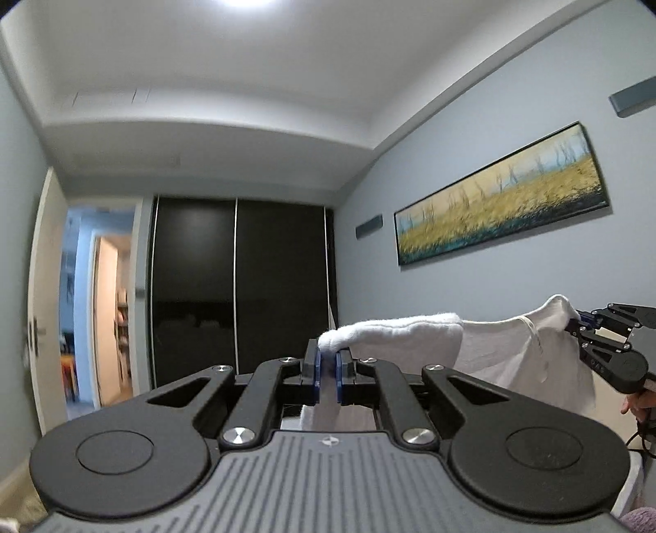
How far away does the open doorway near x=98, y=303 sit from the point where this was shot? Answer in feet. 9.8
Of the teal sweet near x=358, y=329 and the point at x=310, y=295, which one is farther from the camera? Not visible.
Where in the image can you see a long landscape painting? x=499, y=201
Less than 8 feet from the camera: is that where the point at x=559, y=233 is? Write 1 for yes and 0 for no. 1
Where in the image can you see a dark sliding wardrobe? x=238, y=287
